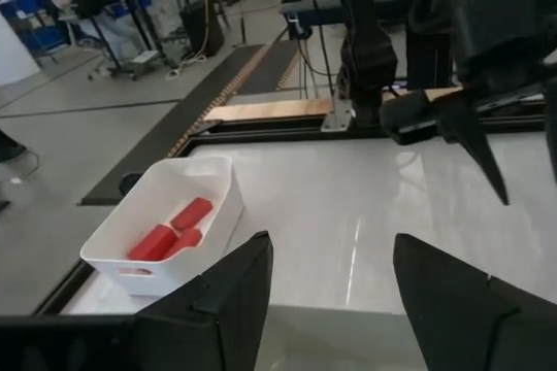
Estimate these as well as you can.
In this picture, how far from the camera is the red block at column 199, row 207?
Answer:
~51.2 cm.
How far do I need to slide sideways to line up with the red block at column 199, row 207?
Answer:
17.2 cm left.
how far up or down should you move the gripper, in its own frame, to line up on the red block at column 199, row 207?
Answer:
14.7 cm down.
